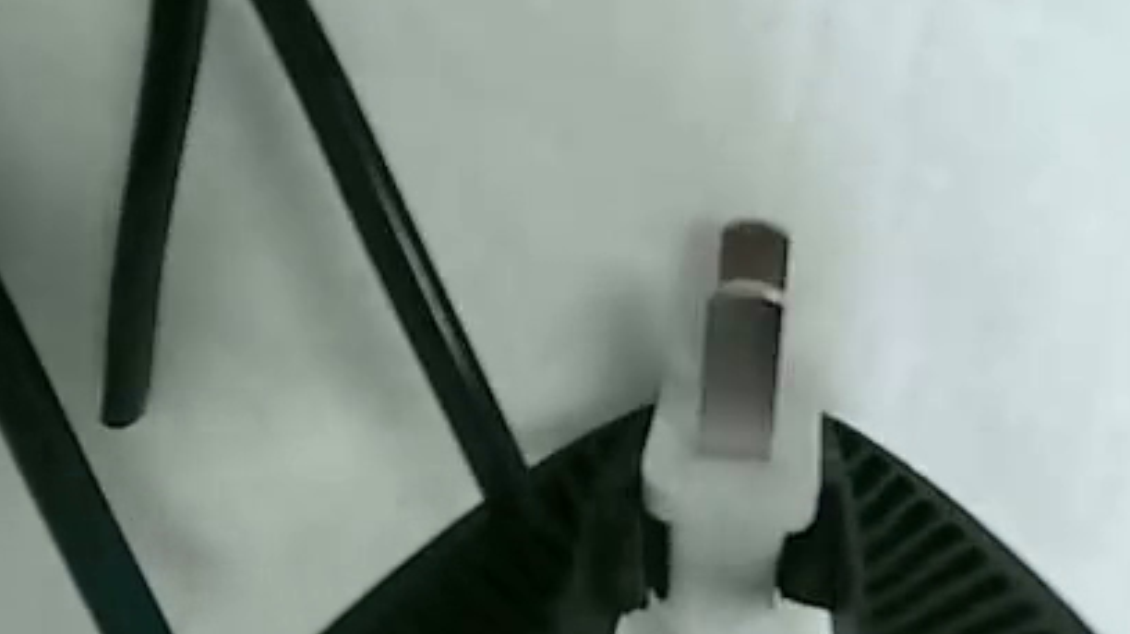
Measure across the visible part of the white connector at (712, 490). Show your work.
Actual size ≈ 1.6 cm
Edge pixels: (643, 490), (818, 490)
Size in pixels = 818 − 643 = 175 px
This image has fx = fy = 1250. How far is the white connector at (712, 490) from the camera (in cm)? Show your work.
Depth = focal length × actual size / size in pixels = 1250 × 1.6 / 175 = 11.4 cm
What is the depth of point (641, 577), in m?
0.121
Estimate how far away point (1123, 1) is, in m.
0.115
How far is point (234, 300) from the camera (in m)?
0.124
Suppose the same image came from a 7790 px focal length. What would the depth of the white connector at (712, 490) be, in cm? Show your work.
Depth = focal length × actual size / size in pixels = 7790 × 1.6 / 175 = 71.2 cm
